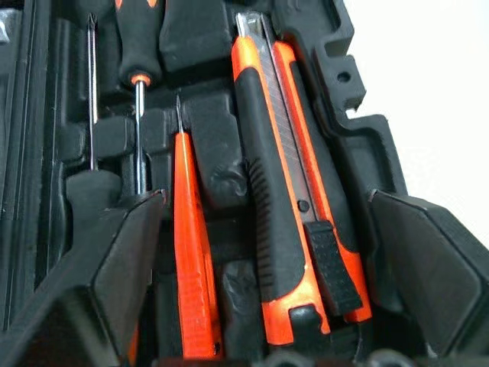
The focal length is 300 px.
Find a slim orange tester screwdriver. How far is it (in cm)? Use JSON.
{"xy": [190, 260], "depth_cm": 11.0}
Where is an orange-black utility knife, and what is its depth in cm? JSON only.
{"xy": [283, 206], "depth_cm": 10.5}
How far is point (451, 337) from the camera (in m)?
0.064
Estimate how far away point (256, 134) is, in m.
0.119
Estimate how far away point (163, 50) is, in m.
0.142
